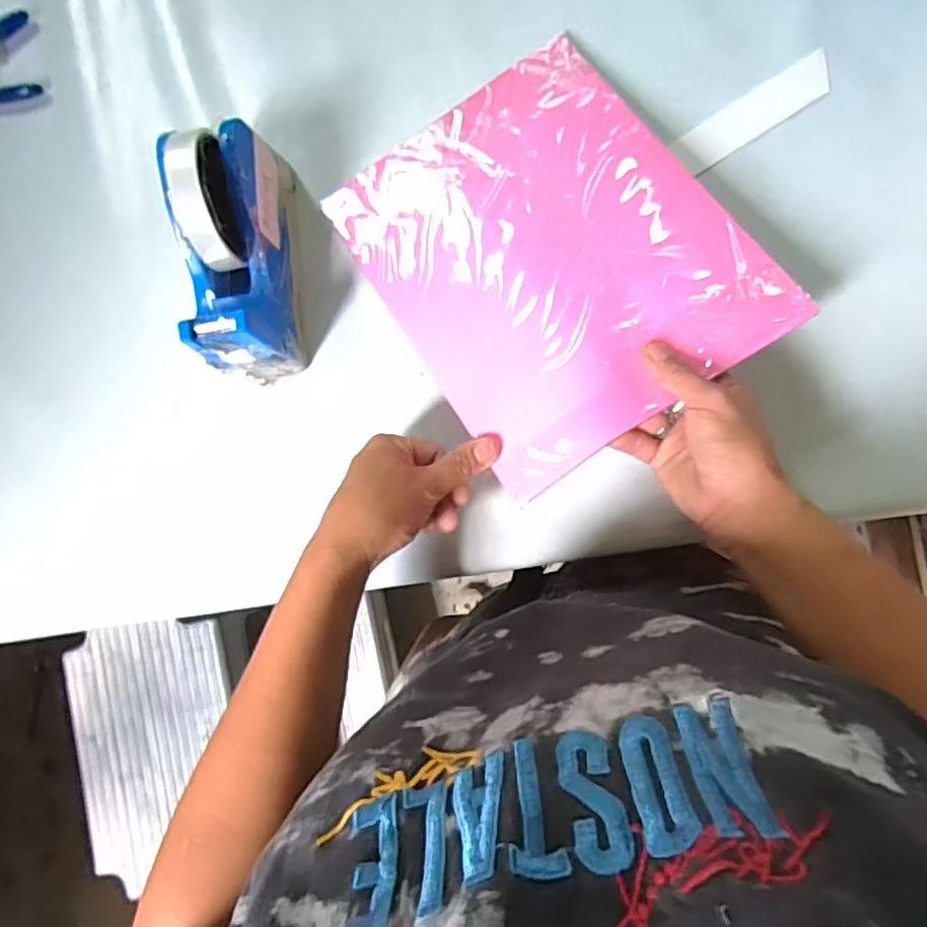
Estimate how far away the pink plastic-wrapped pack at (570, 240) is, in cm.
42.5
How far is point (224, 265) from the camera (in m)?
0.397
